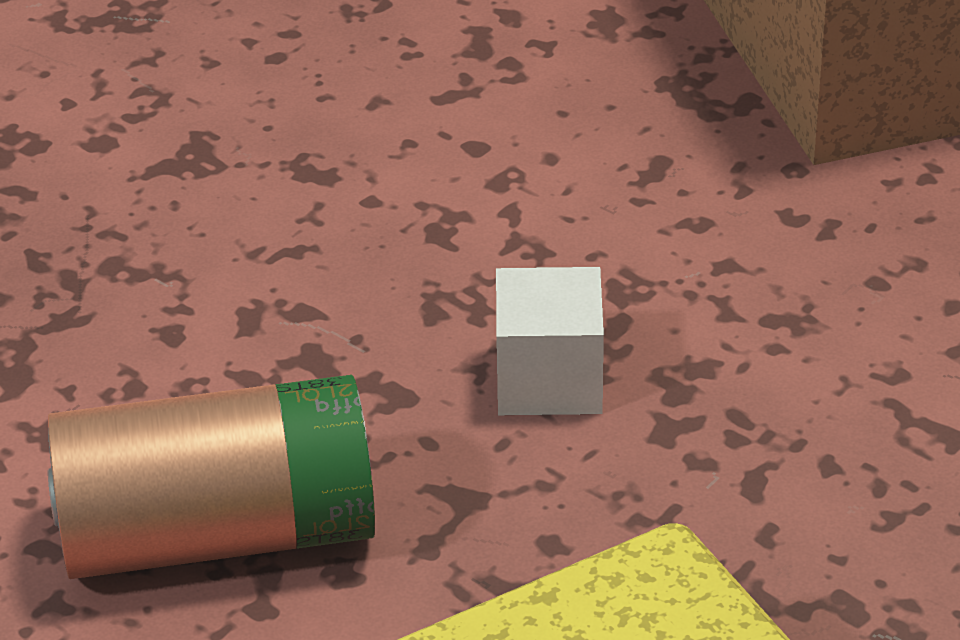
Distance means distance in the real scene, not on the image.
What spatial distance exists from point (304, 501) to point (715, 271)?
13.0 cm

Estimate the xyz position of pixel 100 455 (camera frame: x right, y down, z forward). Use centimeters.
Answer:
(-7.3, 2.6, 52.9)

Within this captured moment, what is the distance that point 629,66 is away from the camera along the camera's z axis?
2.225ft

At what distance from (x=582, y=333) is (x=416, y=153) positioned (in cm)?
10.1

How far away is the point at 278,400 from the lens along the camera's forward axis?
0.538 m

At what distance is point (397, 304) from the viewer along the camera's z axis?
2.004 ft

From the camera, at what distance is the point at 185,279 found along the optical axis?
619 millimetres

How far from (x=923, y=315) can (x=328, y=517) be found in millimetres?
150

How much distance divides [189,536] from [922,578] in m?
0.145

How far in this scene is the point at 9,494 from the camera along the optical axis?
0.567m

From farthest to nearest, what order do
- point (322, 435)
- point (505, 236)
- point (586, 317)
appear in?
1. point (505, 236)
2. point (586, 317)
3. point (322, 435)

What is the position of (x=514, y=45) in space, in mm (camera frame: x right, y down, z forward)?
(9, -68, 686)

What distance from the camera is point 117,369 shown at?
59.6 cm

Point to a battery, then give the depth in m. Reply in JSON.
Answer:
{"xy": [210, 476], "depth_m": 0.530}

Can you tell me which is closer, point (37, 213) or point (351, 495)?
point (351, 495)

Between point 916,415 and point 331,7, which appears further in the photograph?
point 331,7

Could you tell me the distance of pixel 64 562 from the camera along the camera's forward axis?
1.754ft

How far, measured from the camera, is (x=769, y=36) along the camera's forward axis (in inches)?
25.88
